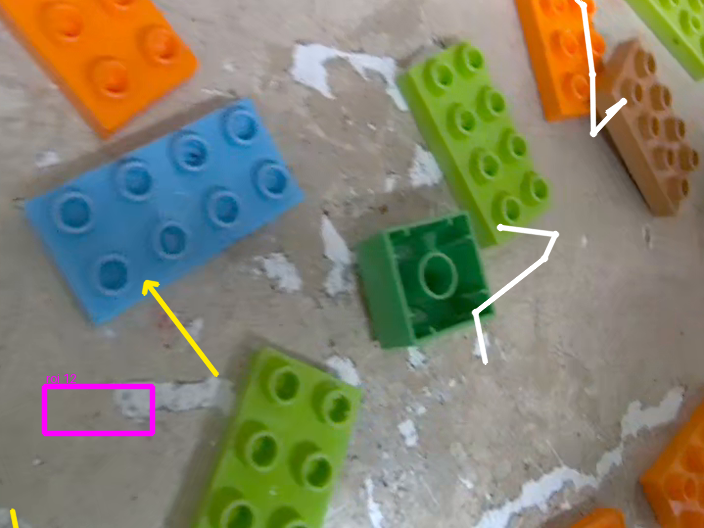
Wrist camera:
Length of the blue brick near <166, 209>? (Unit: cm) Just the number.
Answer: 6
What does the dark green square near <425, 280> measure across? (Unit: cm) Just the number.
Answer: 4
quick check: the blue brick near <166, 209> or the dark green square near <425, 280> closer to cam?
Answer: blue brick
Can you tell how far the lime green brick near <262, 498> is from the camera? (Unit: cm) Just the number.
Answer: 17
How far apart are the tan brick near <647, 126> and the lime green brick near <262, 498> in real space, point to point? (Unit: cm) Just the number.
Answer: 19
